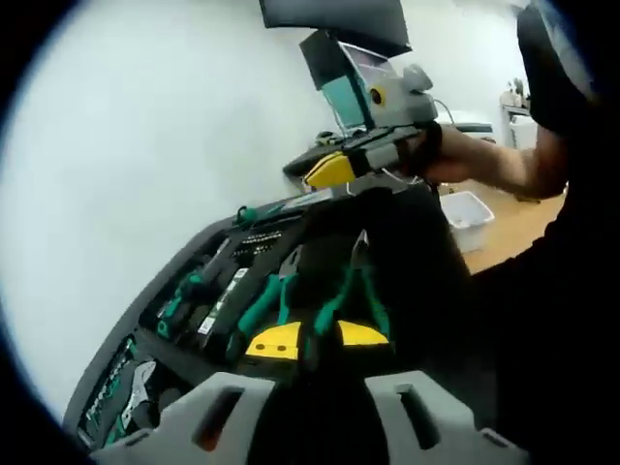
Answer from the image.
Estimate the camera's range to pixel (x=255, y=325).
Estimated at 15.7 centimeters.
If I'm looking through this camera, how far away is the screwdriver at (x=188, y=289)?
About 24.6 centimeters.
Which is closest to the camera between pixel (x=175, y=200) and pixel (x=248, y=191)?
Pixel (x=175, y=200), I think.
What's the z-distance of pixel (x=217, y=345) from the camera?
Roughly 14.3 centimeters.
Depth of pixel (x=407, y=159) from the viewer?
It's 19.7 centimeters away.
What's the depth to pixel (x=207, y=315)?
About 18.6 centimeters from the camera.
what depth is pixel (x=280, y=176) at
Looks like 118.3 centimeters.
